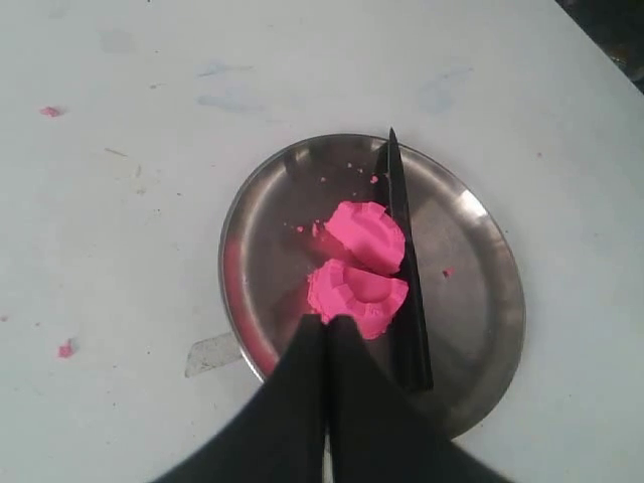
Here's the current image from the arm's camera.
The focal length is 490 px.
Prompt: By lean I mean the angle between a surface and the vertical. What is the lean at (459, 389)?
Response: 82°.

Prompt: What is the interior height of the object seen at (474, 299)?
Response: 13 millimeters.

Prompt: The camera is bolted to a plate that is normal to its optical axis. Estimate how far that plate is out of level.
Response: 31°.

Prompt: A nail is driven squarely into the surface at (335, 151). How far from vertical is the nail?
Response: 28°.

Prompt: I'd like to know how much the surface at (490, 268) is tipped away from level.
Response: 26°.

